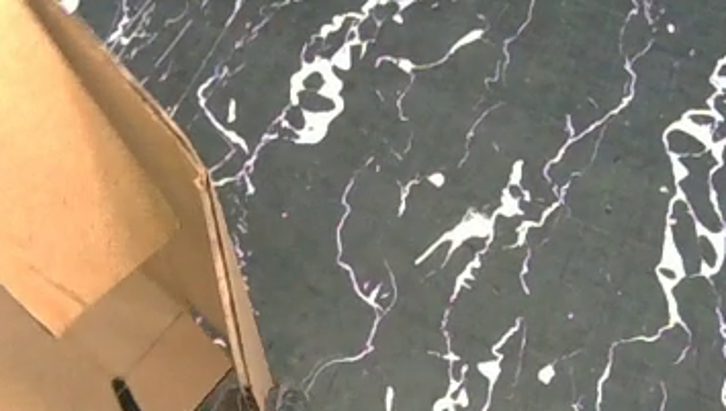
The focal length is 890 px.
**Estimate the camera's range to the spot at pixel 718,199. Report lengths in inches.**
14.6

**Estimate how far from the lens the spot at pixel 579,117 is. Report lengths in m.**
0.387

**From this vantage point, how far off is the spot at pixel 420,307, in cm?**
34.1

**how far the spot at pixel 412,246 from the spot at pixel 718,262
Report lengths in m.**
0.121

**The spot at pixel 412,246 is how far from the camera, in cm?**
35.4

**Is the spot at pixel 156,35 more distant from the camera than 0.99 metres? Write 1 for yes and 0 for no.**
0

